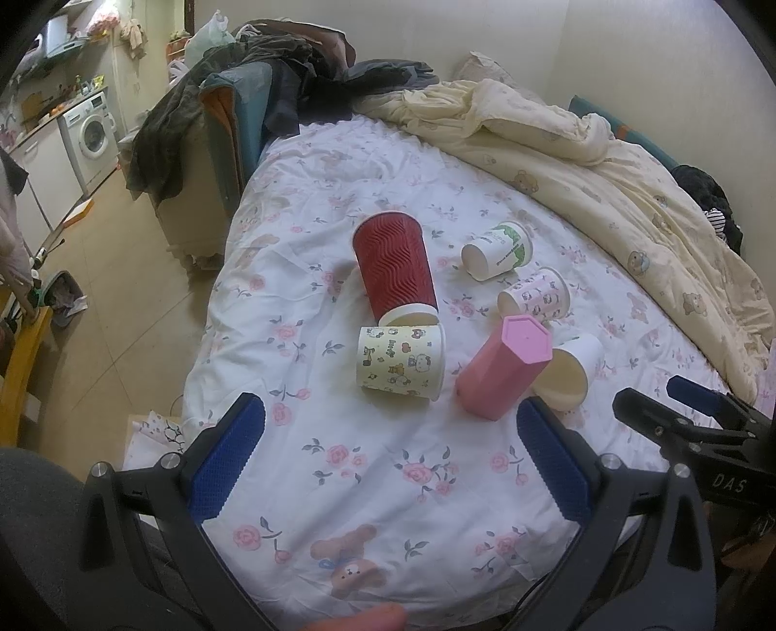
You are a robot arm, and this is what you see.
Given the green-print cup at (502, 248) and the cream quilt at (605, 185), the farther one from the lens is the cream quilt.
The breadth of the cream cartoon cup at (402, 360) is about 6.9 cm.
